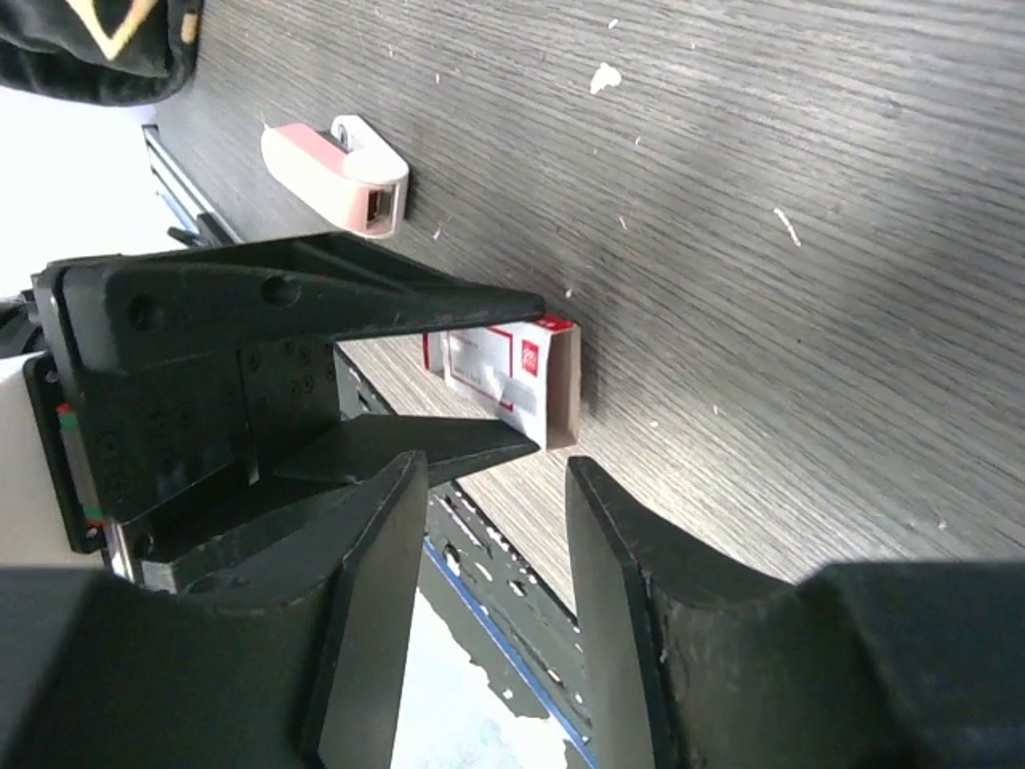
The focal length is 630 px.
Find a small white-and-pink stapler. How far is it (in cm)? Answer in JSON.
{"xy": [346, 175], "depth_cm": 24.4}
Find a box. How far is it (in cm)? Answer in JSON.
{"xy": [518, 369], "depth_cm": 19.8}
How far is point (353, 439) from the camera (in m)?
0.21
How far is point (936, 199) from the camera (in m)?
0.11
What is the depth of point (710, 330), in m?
0.16
